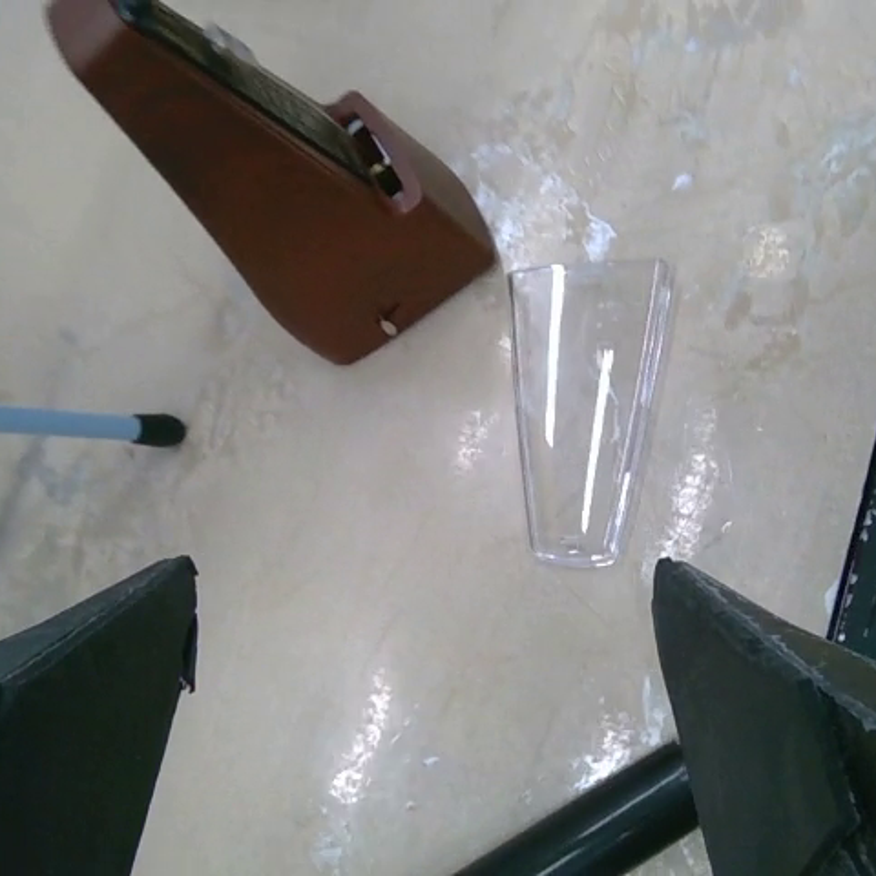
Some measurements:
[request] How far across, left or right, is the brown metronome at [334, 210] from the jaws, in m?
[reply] left 0.046
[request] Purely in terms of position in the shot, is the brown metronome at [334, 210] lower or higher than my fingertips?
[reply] higher
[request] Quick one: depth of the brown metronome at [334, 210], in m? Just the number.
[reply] 0.333
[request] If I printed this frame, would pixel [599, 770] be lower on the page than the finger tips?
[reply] yes
